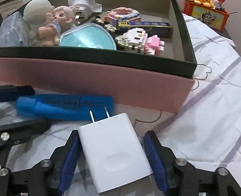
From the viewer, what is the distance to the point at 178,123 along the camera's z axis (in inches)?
5.12

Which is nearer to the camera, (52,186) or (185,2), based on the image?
(52,186)

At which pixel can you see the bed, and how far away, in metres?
[225, 124], 0.125 metres

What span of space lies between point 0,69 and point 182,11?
4.227ft

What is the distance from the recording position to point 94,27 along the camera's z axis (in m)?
0.155

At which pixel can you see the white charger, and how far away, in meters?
(115,149), 0.095 meters

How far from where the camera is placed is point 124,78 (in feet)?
0.377

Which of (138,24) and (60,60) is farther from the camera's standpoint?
(138,24)

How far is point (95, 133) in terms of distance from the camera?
0.101m

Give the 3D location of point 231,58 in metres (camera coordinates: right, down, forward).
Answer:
(0.176, -0.061, 0.187)

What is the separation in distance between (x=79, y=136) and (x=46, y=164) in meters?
0.035

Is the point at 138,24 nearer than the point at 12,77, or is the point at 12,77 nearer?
the point at 12,77

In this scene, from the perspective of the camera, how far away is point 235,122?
126 mm

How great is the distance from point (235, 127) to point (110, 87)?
136mm

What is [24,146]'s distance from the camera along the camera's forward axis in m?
0.115

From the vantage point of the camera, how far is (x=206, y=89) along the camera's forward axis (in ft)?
0.497

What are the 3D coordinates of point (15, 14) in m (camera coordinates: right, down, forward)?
(-0.153, -0.124, 0.158)

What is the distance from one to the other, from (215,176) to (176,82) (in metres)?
0.071

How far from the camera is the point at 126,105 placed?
5.60 inches

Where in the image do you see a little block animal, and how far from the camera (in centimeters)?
(144, 38), 16.4 centimeters
